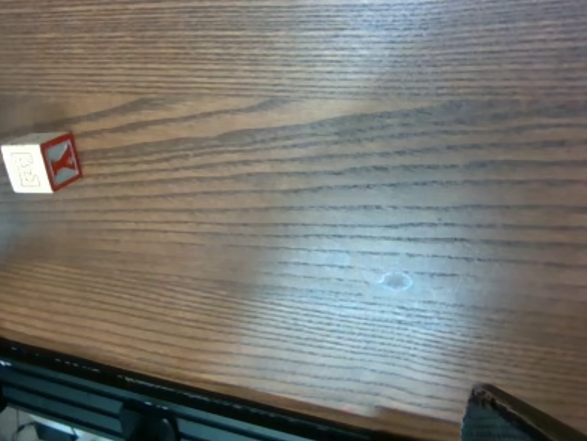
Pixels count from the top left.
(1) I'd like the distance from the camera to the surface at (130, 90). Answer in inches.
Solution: 10.3 in.
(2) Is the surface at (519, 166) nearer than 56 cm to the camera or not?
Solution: Yes.
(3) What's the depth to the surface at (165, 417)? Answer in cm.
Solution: 33.2 cm.
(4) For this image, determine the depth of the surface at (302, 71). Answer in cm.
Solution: 23.4 cm.
